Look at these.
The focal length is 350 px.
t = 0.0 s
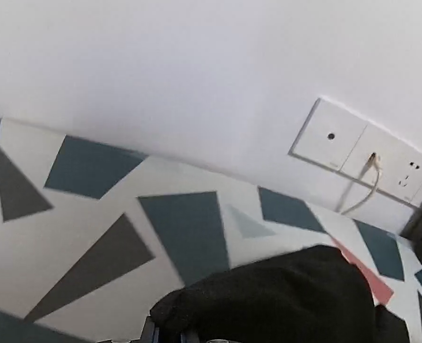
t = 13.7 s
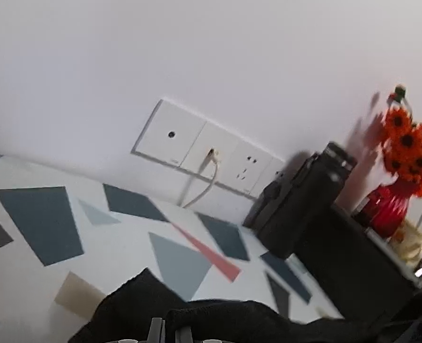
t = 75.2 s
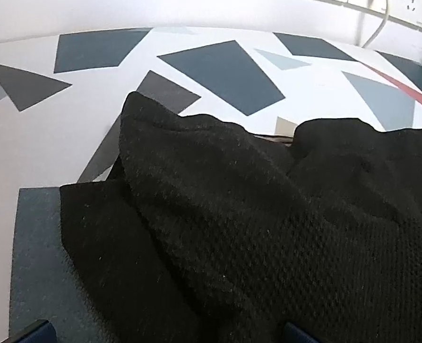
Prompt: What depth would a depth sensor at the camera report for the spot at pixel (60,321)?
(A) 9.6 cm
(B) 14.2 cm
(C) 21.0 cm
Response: B

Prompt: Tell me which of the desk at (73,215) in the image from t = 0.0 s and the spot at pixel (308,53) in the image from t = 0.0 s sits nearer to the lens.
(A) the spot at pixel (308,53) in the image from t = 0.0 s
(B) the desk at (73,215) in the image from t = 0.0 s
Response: B

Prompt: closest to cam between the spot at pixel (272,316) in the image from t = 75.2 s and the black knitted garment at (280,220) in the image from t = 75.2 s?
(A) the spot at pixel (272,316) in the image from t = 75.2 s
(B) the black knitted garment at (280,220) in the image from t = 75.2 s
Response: A

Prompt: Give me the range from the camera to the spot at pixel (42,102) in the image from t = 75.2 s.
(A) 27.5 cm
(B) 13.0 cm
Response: A

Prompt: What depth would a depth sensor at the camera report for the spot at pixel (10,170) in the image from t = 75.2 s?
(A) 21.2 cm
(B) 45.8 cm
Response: A

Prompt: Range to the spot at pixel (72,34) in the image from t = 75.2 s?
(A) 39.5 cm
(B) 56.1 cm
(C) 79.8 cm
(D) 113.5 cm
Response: A

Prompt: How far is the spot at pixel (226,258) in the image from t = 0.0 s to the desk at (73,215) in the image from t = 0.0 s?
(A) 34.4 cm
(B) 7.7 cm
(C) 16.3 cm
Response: C

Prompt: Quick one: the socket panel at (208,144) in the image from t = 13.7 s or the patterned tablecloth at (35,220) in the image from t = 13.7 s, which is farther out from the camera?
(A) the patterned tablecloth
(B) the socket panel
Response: B

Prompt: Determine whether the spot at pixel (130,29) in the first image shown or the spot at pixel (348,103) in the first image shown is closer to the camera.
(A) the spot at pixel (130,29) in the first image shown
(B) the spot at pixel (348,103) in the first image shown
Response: A

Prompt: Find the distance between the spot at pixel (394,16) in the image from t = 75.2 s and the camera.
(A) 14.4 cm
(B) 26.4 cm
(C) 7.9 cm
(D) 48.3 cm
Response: D

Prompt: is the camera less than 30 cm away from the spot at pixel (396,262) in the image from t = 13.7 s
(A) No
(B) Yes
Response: A

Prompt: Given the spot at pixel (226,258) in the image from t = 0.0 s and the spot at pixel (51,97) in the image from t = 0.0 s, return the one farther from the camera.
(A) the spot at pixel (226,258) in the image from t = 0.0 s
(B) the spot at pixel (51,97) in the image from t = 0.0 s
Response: B

